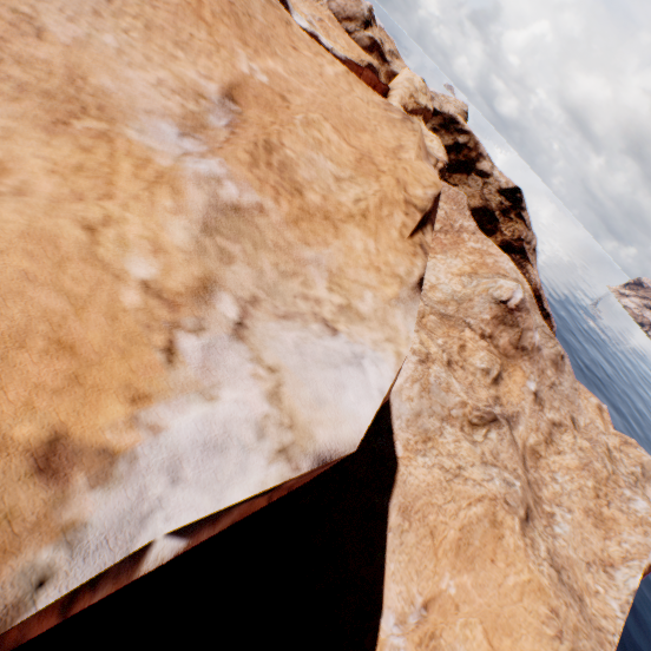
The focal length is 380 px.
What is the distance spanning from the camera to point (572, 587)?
14.3m

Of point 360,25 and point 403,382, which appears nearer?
point 403,382

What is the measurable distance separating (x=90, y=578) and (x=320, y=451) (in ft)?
6.17

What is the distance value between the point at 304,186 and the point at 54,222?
11.7ft

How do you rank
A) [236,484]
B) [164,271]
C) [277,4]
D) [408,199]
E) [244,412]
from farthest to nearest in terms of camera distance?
[277,4] > [408,199] > [164,271] > [244,412] > [236,484]

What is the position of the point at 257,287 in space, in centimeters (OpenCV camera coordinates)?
(-79, -45, 431)

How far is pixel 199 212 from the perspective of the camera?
13.8 ft

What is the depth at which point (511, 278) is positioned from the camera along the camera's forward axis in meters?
24.6

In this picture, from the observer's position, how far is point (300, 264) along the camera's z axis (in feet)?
16.2

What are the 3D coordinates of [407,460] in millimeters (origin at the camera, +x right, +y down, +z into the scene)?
(3128, 5189, 15021)

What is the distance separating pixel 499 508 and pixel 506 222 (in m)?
44.0

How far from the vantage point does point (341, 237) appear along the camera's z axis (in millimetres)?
5556

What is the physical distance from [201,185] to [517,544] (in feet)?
52.0

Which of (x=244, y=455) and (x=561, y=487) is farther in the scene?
(x=561, y=487)

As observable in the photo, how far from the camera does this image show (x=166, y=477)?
2618mm

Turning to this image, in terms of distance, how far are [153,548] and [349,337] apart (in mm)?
2896

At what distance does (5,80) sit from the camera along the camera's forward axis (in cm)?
360

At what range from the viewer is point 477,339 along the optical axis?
21255 mm

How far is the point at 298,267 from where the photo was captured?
4.90 m

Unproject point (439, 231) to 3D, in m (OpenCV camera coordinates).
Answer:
(7.45, -6.23, 25.11)

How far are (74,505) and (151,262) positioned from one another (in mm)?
2163

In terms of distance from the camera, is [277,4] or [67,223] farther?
[277,4]

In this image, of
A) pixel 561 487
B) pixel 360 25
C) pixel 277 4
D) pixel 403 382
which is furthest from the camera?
pixel 360 25
